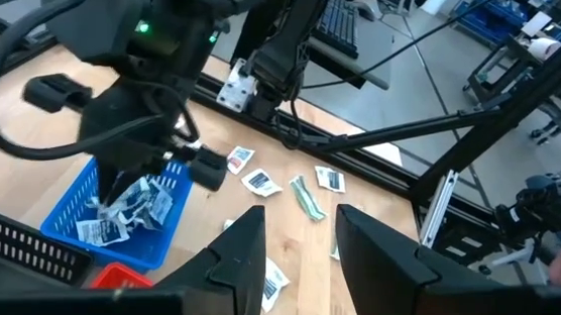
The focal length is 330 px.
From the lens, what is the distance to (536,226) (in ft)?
2.26

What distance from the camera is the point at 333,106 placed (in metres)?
2.65

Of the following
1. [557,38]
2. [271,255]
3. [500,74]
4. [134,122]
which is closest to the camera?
[134,122]

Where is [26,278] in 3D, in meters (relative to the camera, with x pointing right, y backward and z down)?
(-0.241, -0.298, 0.115)

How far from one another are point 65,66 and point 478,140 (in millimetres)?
701

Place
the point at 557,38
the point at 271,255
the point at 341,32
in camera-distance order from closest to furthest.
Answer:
the point at 271,255
the point at 341,32
the point at 557,38

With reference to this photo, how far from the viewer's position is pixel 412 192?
0.67m

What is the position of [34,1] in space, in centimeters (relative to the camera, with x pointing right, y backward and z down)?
(-155.5, -199.2, -98.7)

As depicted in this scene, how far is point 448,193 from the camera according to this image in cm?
61.8

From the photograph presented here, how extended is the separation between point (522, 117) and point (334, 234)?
1.155ft

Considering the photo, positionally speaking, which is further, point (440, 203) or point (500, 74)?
point (500, 74)

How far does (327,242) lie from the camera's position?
0.50 m

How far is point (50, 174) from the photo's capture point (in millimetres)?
380

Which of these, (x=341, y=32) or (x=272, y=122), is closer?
(x=272, y=122)

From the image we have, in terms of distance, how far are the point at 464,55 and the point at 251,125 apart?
5.78 m

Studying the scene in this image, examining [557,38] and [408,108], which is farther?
[557,38]

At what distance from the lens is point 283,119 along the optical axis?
645 millimetres

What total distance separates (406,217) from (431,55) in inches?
201.68

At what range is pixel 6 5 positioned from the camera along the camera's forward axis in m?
1.86

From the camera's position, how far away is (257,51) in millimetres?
543

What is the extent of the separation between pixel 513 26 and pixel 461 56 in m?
0.72

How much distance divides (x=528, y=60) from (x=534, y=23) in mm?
709

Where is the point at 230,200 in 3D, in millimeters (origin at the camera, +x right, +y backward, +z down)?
(-73, -474, 62)
